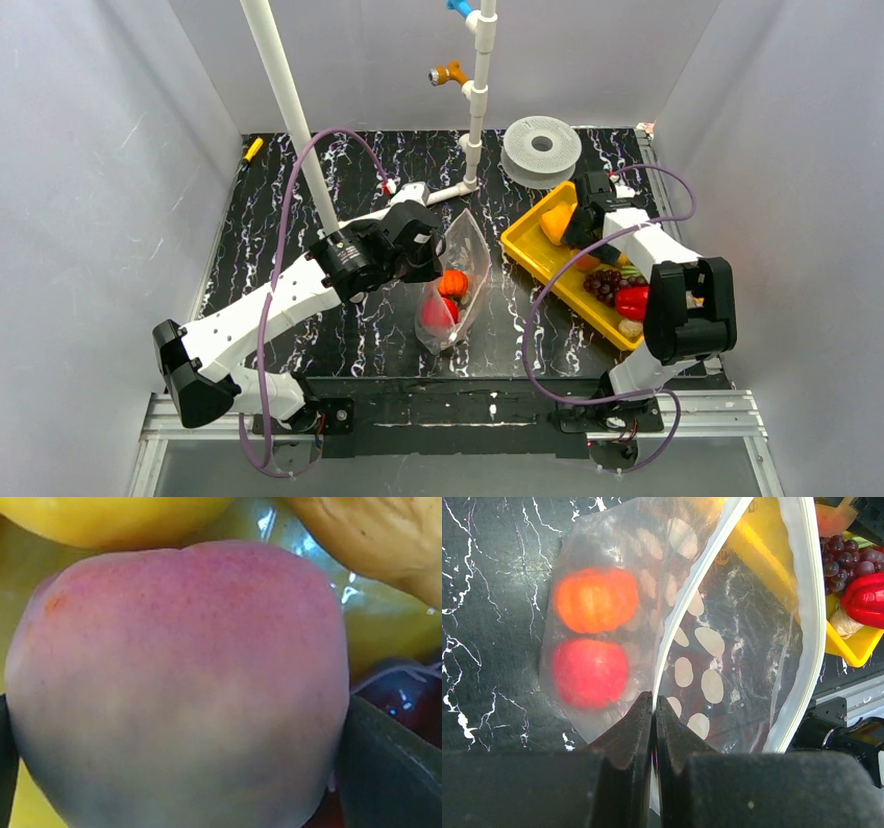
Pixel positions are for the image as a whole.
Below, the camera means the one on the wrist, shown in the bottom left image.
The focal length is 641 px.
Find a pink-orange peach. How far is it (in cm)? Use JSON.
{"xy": [180, 697], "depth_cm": 11.0}
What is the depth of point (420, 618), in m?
0.19
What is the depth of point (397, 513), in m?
0.13
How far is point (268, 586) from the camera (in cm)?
11.7
